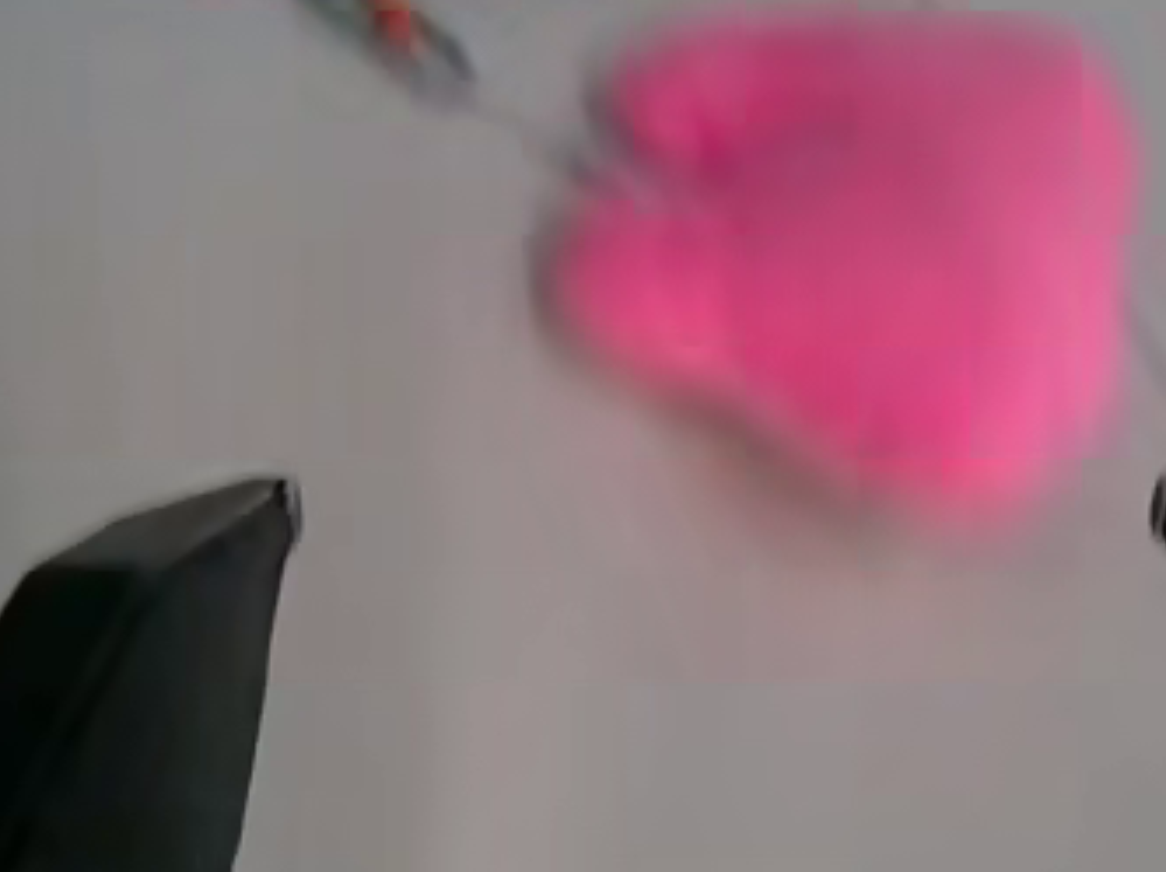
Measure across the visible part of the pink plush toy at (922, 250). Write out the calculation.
Physical size ≈ 8.5 cm
Endpoints: (633, 162), (1122, 311)
Size in pixels = sqrt((1122 - 633)^2 + (311 - 162)^2) = 511 px
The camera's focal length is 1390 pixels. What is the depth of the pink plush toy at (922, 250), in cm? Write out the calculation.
Distance from the camera = focal length * physical size / size in pixels = 1390 * 8.5 / 511 = 23.1 cm
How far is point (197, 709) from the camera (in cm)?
8.0
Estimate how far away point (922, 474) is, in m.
0.210
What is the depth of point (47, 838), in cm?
6.1
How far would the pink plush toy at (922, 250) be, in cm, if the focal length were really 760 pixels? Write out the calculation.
Distance from the camera = focal length * physical size / size in pixels = 760 * 8.5 / 511 = 12.6 cm
